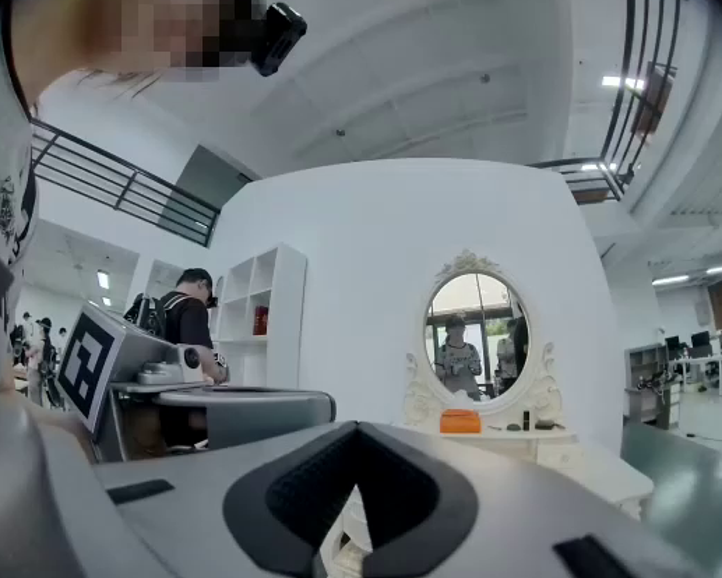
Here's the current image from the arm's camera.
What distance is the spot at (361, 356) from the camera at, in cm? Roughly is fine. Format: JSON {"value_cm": 99}
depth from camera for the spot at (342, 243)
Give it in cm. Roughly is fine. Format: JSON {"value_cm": 131}
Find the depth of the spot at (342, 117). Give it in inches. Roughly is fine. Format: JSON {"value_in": 124}
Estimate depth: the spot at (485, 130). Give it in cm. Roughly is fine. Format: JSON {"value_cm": 221}
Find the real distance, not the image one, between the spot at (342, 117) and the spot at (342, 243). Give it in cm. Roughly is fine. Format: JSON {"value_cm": 323}
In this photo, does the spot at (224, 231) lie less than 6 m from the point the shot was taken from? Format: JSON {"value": true}
